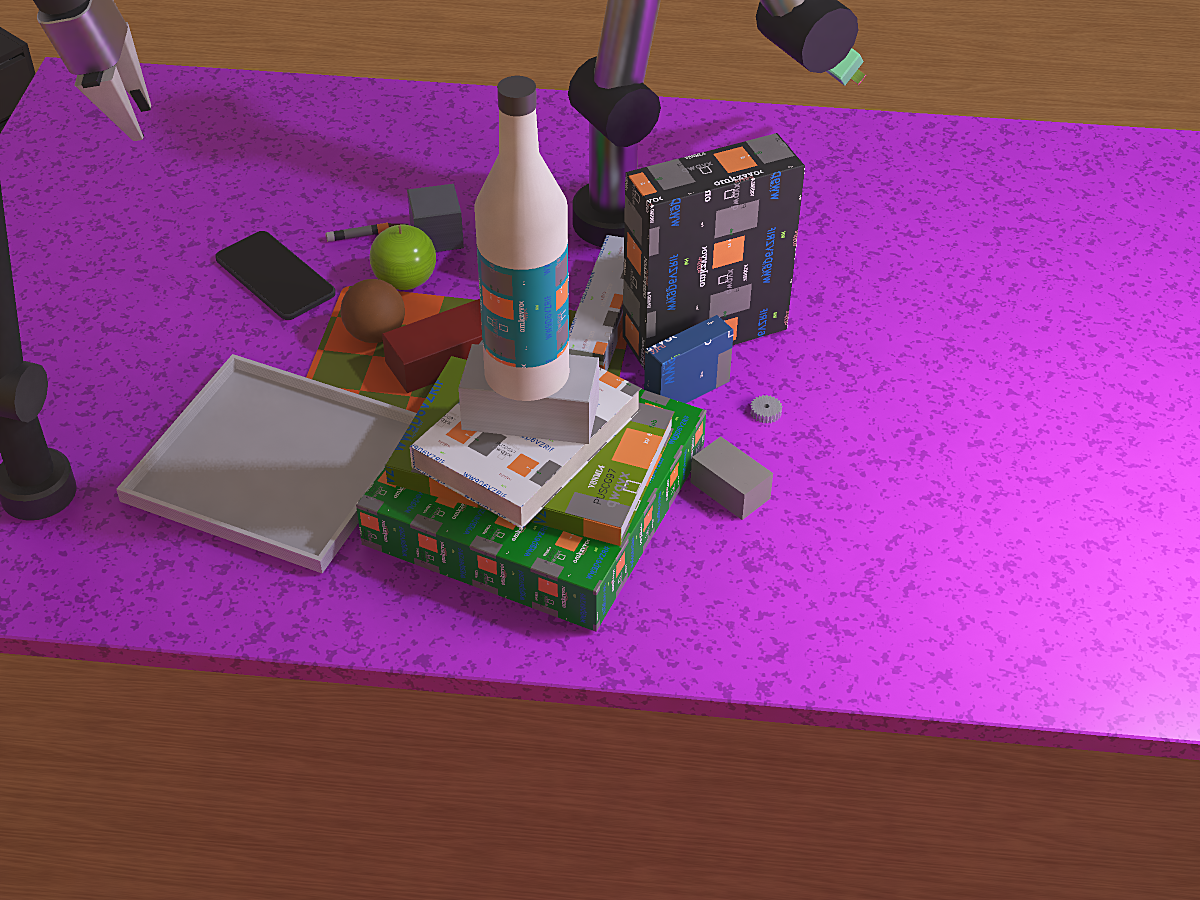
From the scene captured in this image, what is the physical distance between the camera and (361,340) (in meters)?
1.784

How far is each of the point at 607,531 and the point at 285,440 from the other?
0.371 metres

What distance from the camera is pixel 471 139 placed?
2060 millimetres

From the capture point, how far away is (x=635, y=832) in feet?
7.503

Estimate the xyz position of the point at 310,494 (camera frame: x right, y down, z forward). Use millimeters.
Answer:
(-278, 43, 1650)

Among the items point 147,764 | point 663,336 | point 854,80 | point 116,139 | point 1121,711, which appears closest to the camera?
point 1121,711

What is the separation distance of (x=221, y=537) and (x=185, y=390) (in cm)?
21.3

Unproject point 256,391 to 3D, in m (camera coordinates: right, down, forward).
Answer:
(-0.350, -0.060, 1.748)

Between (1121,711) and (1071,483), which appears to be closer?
(1121,711)

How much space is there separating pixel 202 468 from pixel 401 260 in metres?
0.316

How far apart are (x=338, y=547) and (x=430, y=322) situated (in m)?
0.285

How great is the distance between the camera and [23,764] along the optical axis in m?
2.357

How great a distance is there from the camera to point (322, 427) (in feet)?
5.620

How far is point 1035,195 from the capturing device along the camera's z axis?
1.989 m

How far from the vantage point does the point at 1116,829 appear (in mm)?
2293

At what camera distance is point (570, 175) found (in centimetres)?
201.2

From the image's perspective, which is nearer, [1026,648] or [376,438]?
[1026,648]
